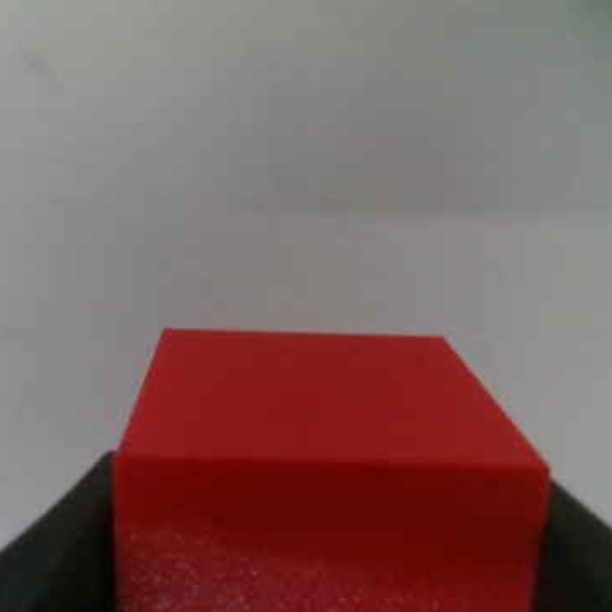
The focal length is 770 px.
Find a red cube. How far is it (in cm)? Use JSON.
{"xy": [327, 459], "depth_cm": 8.5}
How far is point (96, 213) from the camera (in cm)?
19.7
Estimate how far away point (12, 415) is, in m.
0.204
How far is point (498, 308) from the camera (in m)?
0.209
